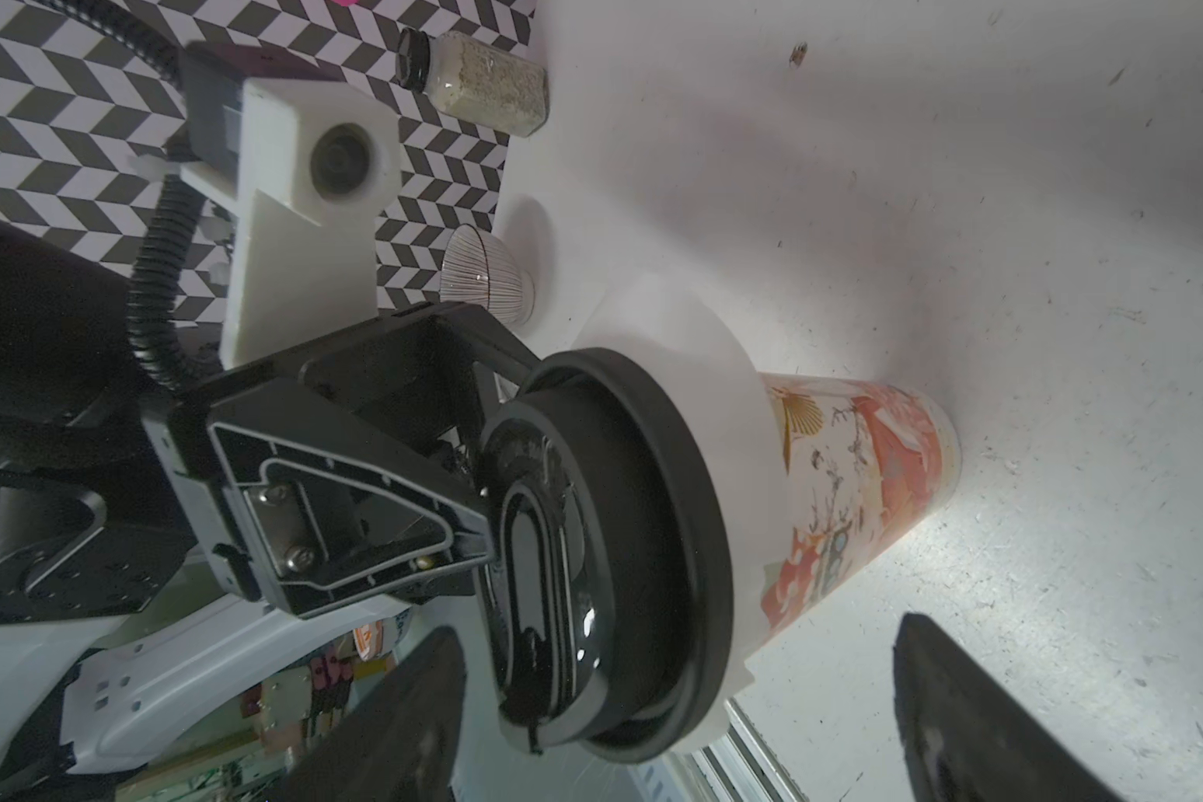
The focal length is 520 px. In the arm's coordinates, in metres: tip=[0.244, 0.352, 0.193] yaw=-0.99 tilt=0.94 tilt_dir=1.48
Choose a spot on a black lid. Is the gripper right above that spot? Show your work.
Black lid: pixel (636, 514)
Going straight down, the gripper lands at: (656, 645)
Gap right in the picture: about -0.003 m
Gap up in the picture: about 0.023 m
Picture right, in the arm's axes = (cos(yaw), sin(yaw)) = (cos(-0.99), sin(-0.99)) = (0.549, -0.836)
Picture up, in the arm's axes = (-sin(yaw), cos(yaw)) = (0.836, 0.549)
Move = gap right * picture right + gap up * picture up = -0.003 * (0.549, -0.836) + 0.023 * (0.836, 0.549) = (0.018, 0.015) m
Goal = tip + move = (0.244, 0.352) + (0.018, 0.015) = (0.262, 0.367) m
Distance to move = sqrt(0.018^2 + 0.015^2) = 0.023 m
Lined up (within 0.02 m)? 0.023 >= 0.02, so no
